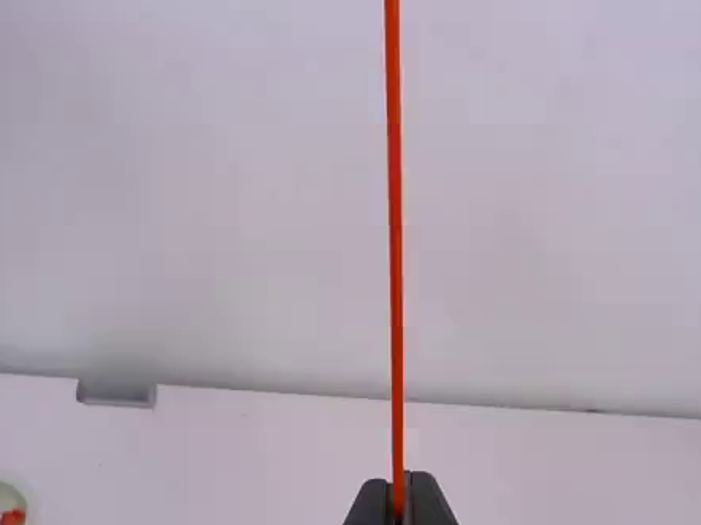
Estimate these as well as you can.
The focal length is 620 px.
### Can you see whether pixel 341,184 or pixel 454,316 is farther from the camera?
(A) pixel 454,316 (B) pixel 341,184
A

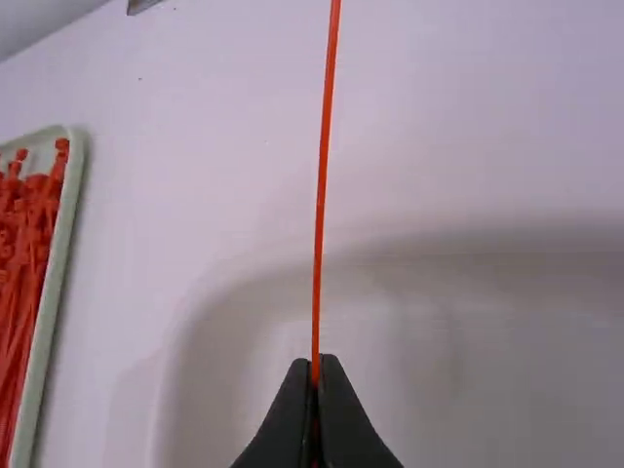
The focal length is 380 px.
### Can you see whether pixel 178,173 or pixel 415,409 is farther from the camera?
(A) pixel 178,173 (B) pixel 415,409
A

